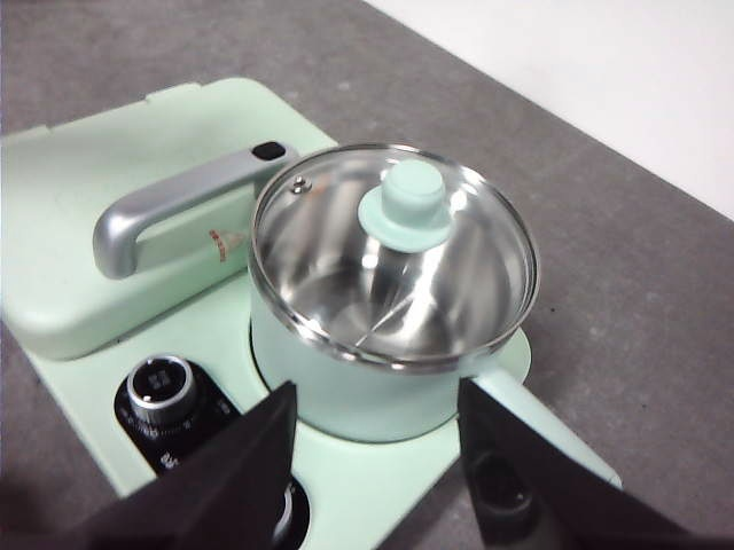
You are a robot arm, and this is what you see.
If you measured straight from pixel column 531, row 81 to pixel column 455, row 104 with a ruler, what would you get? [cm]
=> 12.0 centimeters
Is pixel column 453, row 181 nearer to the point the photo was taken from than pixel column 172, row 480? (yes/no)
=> No
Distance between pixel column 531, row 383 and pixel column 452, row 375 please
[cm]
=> 18.7 centimeters
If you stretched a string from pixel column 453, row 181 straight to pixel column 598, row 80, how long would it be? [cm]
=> 43.3 centimeters
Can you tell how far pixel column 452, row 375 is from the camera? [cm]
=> 24.8 centimeters
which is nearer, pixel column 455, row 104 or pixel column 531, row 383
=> Pixel column 531, row 383
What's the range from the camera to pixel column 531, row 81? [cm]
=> 70.3 centimeters
